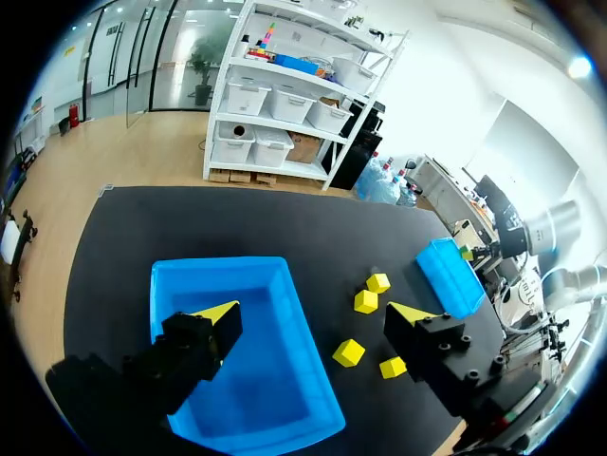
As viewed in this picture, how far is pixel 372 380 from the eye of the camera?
24.2 centimetres

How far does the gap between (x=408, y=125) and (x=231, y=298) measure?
9.513 feet

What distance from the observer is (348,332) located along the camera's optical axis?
0.951 ft

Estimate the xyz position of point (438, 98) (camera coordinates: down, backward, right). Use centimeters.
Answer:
(-190.9, -194.1, 179.7)

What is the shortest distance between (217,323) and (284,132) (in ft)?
5.673

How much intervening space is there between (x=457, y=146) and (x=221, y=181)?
368.8 centimetres

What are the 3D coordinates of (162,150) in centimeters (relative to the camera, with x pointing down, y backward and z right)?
(-78.0, -139.2, -143.4)

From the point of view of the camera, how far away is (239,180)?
4.994 feet

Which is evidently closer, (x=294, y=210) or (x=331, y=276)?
(x=331, y=276)

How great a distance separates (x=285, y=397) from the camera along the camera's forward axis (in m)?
0.188

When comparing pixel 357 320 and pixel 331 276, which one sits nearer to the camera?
pixel 357 320

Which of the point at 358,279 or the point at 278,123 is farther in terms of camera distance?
the point at 278,123

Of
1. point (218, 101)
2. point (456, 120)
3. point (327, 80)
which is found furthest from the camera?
point (456, 120)

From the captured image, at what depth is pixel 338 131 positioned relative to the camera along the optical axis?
4.842 feet

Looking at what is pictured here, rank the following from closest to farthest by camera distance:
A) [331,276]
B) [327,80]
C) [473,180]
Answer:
[331,276], [327,80], [473,180]

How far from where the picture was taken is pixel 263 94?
1051mm

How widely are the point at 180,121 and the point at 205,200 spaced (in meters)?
2.499

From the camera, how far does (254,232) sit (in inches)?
13.83

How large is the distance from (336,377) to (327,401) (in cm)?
8.2

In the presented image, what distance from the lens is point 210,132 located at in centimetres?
113.2

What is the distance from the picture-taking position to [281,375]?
0.208 meters

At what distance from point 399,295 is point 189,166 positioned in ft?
5.794

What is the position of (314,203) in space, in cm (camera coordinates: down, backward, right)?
(-6.8, -47.6, 0.4)
